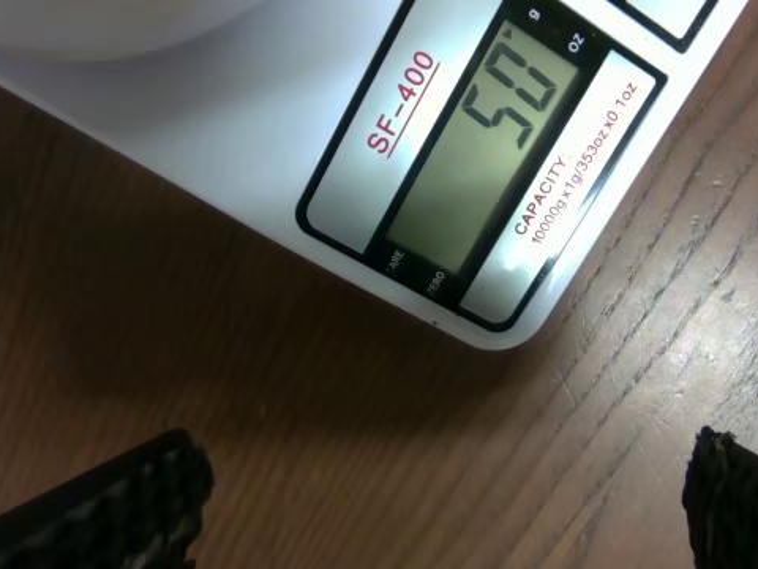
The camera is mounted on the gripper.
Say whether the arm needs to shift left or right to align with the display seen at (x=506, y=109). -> right
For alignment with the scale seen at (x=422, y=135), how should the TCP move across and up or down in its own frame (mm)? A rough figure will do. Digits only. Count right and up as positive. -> (-6, 52)
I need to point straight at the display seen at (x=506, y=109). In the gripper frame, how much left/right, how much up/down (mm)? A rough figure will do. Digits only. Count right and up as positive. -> (13, 57)
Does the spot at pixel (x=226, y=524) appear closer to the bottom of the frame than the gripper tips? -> yes
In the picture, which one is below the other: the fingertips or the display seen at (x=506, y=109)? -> the fingertips
